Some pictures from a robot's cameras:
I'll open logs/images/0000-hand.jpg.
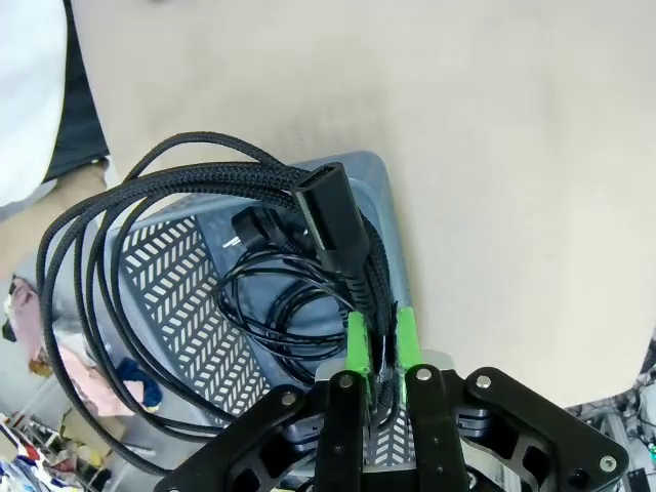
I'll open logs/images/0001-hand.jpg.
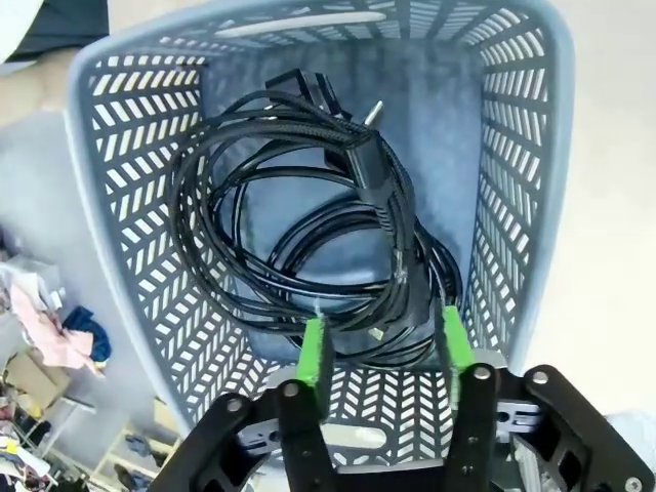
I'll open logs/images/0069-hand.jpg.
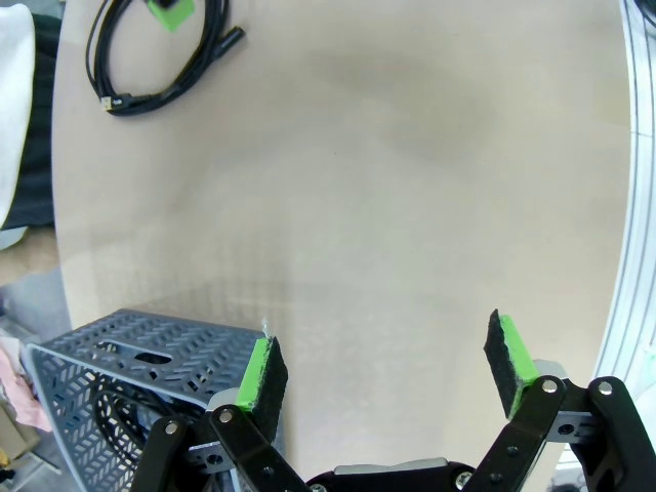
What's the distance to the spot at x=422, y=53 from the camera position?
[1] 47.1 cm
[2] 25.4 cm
2
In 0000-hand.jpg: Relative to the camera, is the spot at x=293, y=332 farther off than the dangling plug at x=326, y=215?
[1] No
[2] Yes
2
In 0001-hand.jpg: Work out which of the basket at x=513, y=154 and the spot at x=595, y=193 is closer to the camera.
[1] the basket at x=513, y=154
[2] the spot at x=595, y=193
1
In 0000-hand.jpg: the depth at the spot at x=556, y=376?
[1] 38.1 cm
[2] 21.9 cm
1
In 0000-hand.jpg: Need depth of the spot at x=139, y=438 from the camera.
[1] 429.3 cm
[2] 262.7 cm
2
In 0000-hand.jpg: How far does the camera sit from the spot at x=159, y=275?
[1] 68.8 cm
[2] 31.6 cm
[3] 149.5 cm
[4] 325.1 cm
2
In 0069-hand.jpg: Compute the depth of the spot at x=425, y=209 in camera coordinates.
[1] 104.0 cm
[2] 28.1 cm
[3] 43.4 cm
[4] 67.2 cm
2
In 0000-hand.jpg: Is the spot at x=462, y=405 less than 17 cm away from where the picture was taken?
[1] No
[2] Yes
2
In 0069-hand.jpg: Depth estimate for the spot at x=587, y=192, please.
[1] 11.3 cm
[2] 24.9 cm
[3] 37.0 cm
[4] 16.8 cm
2
